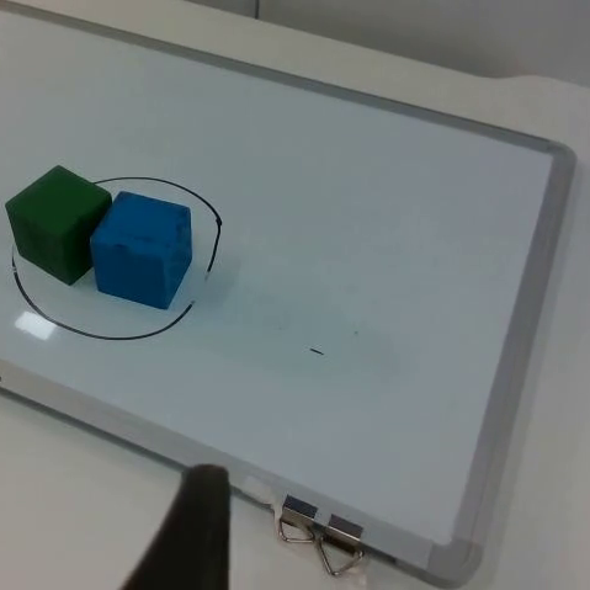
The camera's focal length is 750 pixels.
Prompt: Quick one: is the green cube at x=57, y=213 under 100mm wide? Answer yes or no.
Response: Yes.

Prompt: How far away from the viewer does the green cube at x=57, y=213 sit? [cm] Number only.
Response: 48.0

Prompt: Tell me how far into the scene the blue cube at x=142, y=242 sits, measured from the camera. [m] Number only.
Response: 0.458

